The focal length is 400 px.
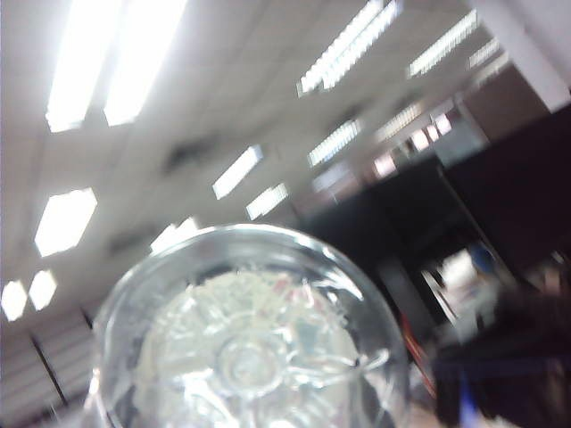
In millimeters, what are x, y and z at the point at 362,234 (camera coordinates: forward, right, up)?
(1110, 191, -55)

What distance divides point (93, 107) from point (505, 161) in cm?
208.6

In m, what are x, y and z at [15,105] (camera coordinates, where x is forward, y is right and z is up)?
(1.953, -1.335, 0.527)

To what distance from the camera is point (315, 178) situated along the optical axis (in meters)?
5.436

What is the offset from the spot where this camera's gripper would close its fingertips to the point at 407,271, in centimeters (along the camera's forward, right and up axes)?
(98.1, 31.2, -11.2)

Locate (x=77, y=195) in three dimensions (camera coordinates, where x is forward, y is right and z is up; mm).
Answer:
(3039, -1612, 145)

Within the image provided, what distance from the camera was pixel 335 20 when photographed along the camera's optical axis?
283.7cm

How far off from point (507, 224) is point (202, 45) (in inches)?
75.73

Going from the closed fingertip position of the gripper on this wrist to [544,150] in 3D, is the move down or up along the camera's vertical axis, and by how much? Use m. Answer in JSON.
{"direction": "up", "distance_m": 0.233}

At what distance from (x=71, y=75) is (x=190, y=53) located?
2.149ft

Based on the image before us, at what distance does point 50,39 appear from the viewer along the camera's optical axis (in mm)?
1714

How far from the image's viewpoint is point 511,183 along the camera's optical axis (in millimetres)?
1160

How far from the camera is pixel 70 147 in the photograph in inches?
98.44

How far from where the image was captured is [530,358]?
0.188 meters

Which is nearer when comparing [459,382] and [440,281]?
[459,382]

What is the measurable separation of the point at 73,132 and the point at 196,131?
968 millimetres

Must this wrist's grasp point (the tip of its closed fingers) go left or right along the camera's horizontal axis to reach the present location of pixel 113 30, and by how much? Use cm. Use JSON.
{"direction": "left", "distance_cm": 80.7}

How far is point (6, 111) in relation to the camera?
195.0cm

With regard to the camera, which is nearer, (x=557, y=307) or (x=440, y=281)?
(x=557, y=307)

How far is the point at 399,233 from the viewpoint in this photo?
119.3cm

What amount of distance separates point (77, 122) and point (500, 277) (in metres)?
2.252

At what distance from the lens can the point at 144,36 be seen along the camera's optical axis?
1974 millimetres

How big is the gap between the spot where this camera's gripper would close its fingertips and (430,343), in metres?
0.965

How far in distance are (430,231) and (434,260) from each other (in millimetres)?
101

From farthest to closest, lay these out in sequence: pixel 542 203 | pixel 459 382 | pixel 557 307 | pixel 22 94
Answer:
pixel 22 94 > pixel 542 203 > pixel 459 382 > pixel 557 307

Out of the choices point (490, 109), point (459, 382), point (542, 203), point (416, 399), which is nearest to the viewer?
point (459, 382)

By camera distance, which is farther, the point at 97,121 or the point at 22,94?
the point at 97,121
